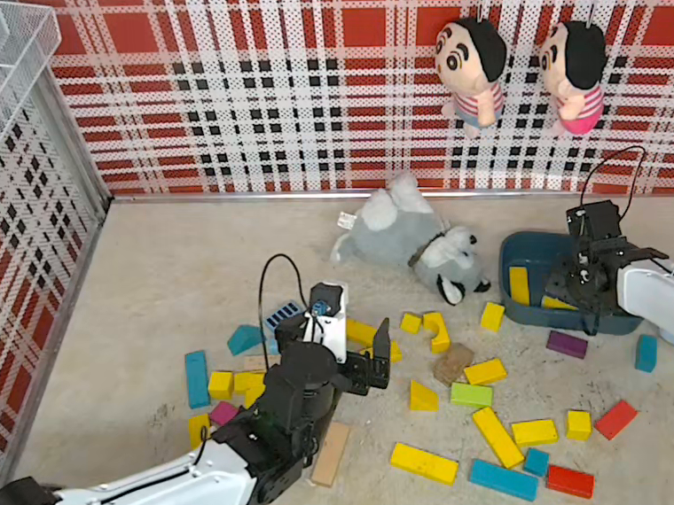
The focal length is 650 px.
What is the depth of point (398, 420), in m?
0.954
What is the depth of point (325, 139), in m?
1.200
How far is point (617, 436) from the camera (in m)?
0.933
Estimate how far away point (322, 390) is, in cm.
63.1
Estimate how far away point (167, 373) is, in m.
0.988
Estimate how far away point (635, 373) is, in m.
1.004
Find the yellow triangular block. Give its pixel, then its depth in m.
(420, 398), 0.958 m
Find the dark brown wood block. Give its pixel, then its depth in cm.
(449, 369), 97.0 cm
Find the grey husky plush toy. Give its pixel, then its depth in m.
(396, 221), 1.062 m
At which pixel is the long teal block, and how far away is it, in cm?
(485, 475), 90.1 cm
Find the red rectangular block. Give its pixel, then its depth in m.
(578, 485), 0.886 m
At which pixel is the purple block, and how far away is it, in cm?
(569, 345), 102.5 cm
